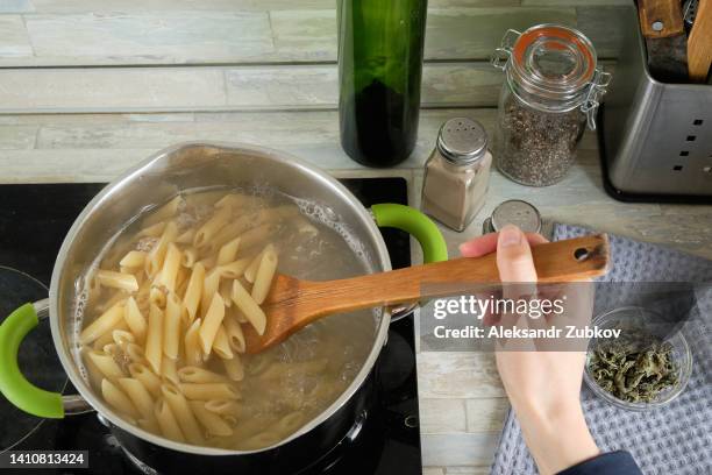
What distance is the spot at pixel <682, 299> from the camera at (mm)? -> 934
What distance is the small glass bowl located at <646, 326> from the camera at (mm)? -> 926
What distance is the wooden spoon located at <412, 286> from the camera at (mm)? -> 824
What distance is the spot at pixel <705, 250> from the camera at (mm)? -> 975
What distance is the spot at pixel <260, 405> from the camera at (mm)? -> 868
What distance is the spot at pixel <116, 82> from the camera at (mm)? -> 1033
